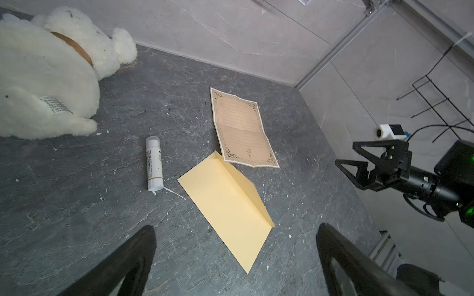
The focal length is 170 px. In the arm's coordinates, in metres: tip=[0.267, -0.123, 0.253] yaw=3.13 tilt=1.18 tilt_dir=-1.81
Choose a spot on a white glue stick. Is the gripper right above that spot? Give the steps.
White glue stick: at (153, 150)
Spot straight below the gripper: (162, 262)
Gap right in the picture ≈ -0.061 m
Gap up in the picture ≈ 0.162 m
Picture right, in the arm's axes = (cos(yaw), sin(yaw)) = (cos(3.13), sin(3.13)) = (-1.000, 0.012)
Picture up, in the arm's axes = (-sin(yaw), cos(yaw)) = (-0.012, -1.000)
Move = gap right * picture right + gap up * picture up = -0.061 * (-1.000, 0.012) + 0.162 * (-0.012, -1.000) = (0.059, -0.163) m
New position = tip + move = (0.267, -0.123) + (0.059, -0.163) = (0.326, -0.286) m
Distance to move = sqrt(0.059^2 + (-0.163)^2) = 0.173 m
Lined up (within 0.02 m)? 0.173 >= 0.02, so no
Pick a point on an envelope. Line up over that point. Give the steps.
Envelope: at (223, 193)
Spot straight below the gripper: (162, 262)
Gap right in the picture ≈ 0.101 m
Gap up in the picture ≈ 0.121 m
Picture right, in the arm's axes = (cos(yaw), sin(yaw)) = (cos(3.13), sin(3.13)) = (-1.000, 0.012)
Picture up, in the arm's axes = (-sin(yaw), cos(yaw)) = (-0.012, -1.000)
Move = gap right * picture right + gap up * picture up = 0.101 * (-1.000, 0.012) + 0.121 * (-0.012, -1.000) = (-0.102, -0.120) m
New position = tip + move = (0.267, -0.123) + (-0.102, -0.120) = (0.165, -0.243) m
Distance to move = sqrt((-0.102)^2 + (-0.120)^2) = 0.157 m
Lined up before the move (within 0.02 m)? 0.157 >= 0.02, so no
